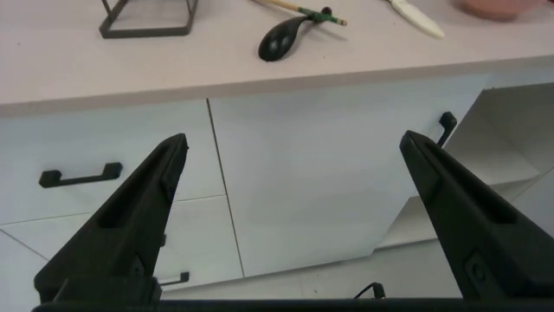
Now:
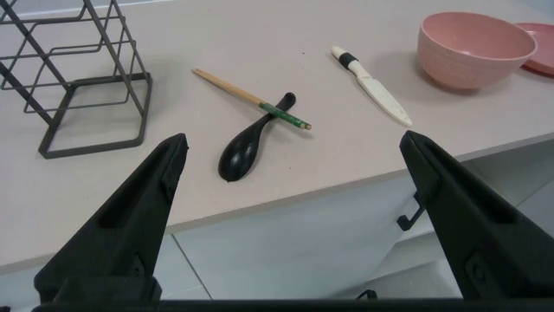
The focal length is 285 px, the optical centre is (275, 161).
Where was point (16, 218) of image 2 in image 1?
[81, 73]
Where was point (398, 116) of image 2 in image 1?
[431, 29]
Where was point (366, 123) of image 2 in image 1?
[399, 34]
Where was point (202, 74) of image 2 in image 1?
out of view
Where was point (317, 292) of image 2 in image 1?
[331, 240]
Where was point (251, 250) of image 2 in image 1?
[277, 152]
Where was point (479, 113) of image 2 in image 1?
[515, 34]
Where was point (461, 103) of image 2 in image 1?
[497, 27]
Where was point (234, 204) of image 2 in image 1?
[270, 75]
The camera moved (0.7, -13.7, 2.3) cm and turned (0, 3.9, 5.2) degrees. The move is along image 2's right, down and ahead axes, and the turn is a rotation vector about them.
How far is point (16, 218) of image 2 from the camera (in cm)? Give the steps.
Same point in image 1: (81, 73)
Lens distortion: small
Without the rotation = (81, 73) rotated by (0, -3.9, -5.2) degrees = (43, 88)
Shift in y = 88 - 218 = -130 px
Pixels from centre = 88 - 161 = -73 px
Depth = (focal length · move down - pixels from centre · move ahead) / shift = (285 · (-13.7) - (-73) · 2.3) / (-130) = (-3904.5 - (-167.9)) / (-130) = -3736.6 / (-130) = 28.7 cm
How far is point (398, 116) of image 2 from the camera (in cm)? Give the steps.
Same point in image 1: (431, 29)
Lens distortion: small
Without the rotation = (431, 29) rotated by (0, -3.9, -5.2) degrees = (395, 21)
Shift in y = 21 - 116 = -95 px
Pixels from centre = 21 - 161 = -140 px
Depth = (focal length · move down - pixels from centre · move ahead) / shift = (285 · (-13.7) - (-140) · 2.3) / (-95) = (-3904.5 - (-322)) / (-95) = -3582.5 / (-95) = 37.7 cm
